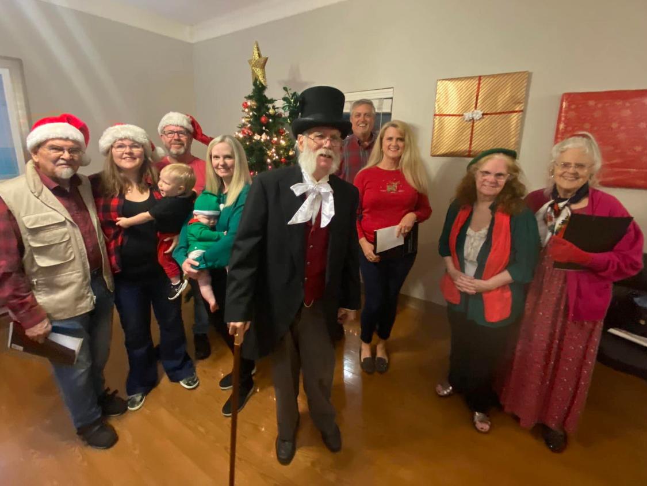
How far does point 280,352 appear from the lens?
5.22 ft

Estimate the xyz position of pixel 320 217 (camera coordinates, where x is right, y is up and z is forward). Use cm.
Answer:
(-2, 11, 143)

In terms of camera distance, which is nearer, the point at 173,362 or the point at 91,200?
the point at 91,200

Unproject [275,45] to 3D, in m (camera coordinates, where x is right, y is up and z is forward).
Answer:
(-0.53, 2.17, 3.69)

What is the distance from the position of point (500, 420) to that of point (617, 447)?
1.90 ft

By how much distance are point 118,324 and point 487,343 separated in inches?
121

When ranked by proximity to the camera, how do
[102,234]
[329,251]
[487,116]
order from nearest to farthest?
[329,251], [102,234], [487,116]

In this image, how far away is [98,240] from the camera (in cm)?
171

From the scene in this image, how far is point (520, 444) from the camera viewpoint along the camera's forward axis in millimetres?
1914

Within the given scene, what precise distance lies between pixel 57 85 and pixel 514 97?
4.12 metres

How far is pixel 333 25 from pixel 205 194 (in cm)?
243

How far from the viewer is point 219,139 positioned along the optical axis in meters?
1.81

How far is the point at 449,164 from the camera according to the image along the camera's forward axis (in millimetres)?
2971

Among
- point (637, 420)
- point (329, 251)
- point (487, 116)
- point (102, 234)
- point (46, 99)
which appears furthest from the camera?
point (46, 99)

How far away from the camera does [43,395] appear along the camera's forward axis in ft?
7.07

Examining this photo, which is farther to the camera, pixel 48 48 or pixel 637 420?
pixel 48 48

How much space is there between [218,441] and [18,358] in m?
1.90

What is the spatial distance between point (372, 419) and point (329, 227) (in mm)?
1303

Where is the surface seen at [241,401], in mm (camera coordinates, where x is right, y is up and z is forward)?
(-519, -999, 2117)

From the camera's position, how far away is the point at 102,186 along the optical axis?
1800 millimetres

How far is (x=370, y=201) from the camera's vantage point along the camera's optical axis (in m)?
2.26

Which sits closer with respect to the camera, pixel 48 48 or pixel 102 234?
pixel 102 234

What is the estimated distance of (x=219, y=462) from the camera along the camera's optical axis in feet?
5.74
